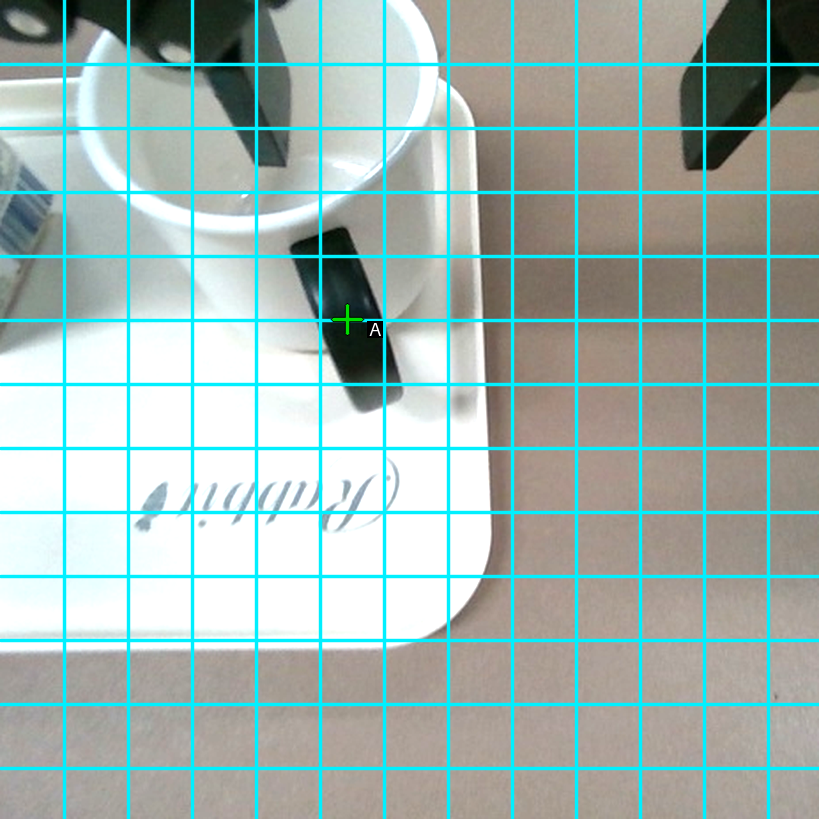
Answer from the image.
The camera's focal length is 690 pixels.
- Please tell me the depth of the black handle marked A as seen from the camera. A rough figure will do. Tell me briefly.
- It's roughly 7 in from the lens.
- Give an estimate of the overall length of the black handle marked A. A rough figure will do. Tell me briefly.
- Estimated 2 in.
